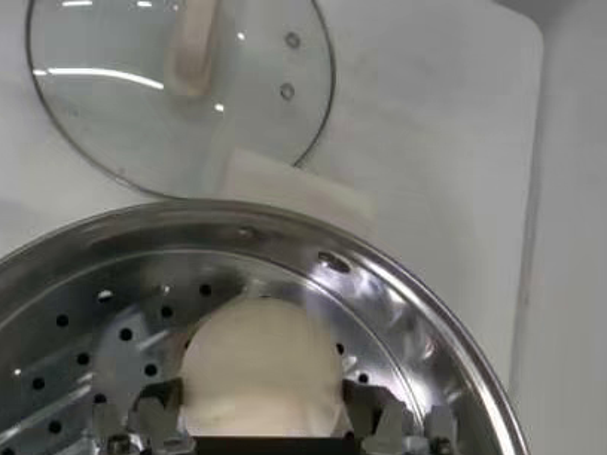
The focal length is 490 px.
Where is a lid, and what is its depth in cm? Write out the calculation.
Pixel: (177, 82)
Endpoints: (42, 98), (331, 98)
Apparent size = 331 - 42 = 289 px
Actual size ≈ 26.1 cm
Distance from the camera = focal length * actual size / apparent size = 490 * 26.1 / 289 = 44.3 cm
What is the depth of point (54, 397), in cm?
24.5
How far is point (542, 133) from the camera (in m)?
0.523
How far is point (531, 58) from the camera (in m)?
0.541
